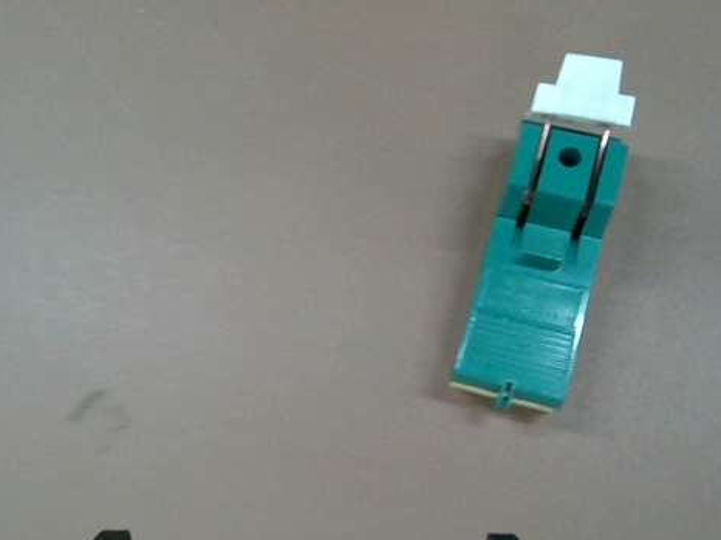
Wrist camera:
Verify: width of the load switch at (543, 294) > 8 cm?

no

